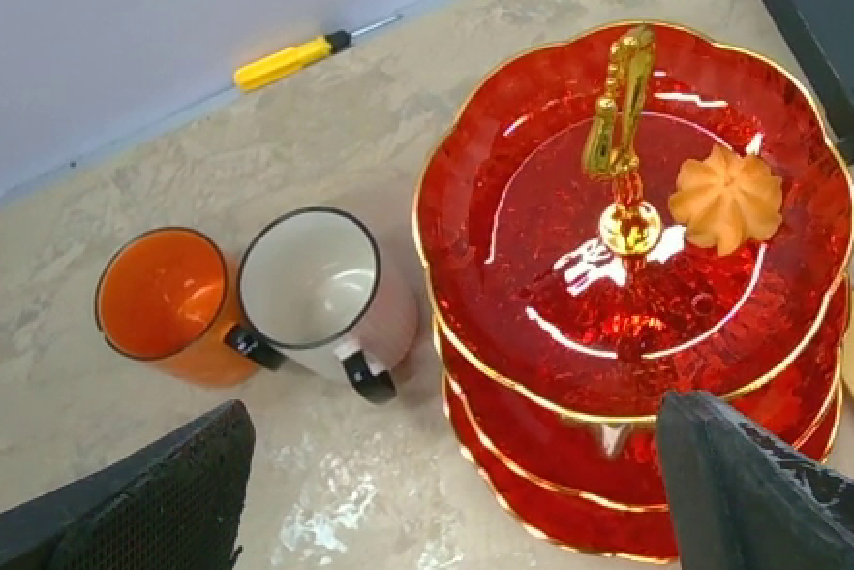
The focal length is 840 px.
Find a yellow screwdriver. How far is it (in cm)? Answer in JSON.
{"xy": [320, 47], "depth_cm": 66.6}
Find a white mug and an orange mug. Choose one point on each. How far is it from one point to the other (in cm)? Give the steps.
White mug: pixel (320, 297), depth ≈ 53.7 cm
Orange mug: pixel (165, 293), depth ≈ 55.3 cm
Gap in the image plane ≈ 10.7 cm
Depth gap = 55.3 − 53.7 = 1.6 cm
Distance = √(gap in the image plane² + depth gap²) = √(10.7² + 1.6²) = 10.8 cm
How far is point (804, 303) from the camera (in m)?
0.284
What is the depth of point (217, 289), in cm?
56.4
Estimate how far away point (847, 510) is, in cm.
8.9
